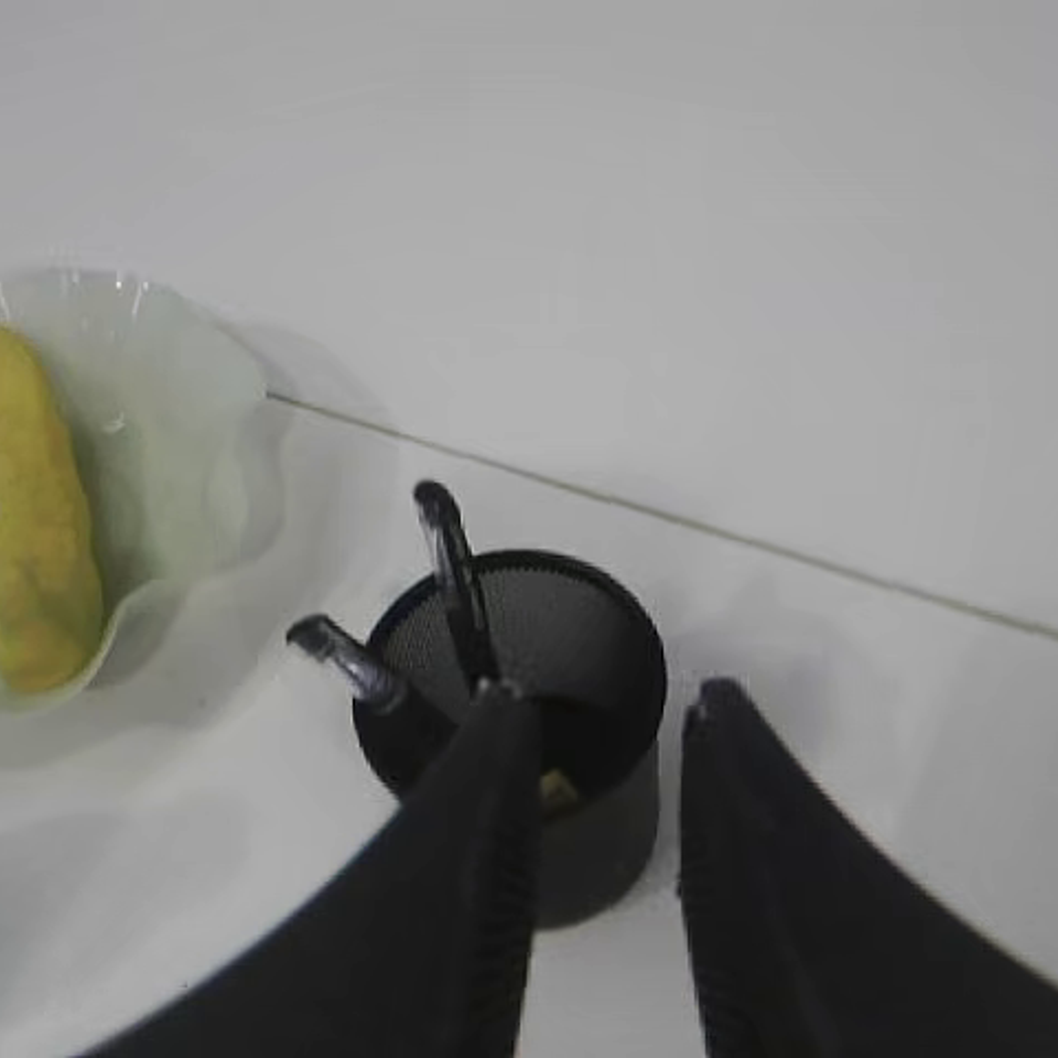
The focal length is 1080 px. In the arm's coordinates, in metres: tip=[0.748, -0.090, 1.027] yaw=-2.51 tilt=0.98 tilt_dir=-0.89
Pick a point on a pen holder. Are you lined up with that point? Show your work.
Pen holder: pixel (589, 638)
Where the gripper would land if lowered vertically: (643, 992)
Error right in the image ≈ -0.013 m
Error up in the image ≈ 0.092 m
Image right, in the arm's axes = (cos(yaw), sin(yaw)) = (cos(-2.51), sin(-2.51)) = (-0.807, -0.590)
Image up, in the arm's axes = (-sin(yaw), cos(yaw)) = (0.590, -0.807)
Move = error right × image right + error up × image up = -0.013 × (-0.807, -0.590) + 0.092 × (0.590, -0.807) = (0.065, -0.067) m
New position = tip + move = (0.748, -0.090) + (0.065, -0.067) = (0.813, -0.157) m
Distance to move = √(0.065² + (-0.067)²) = 0.093 m
Lined up (within 0.02 m)? 0.093 ≥ 0.02, so no
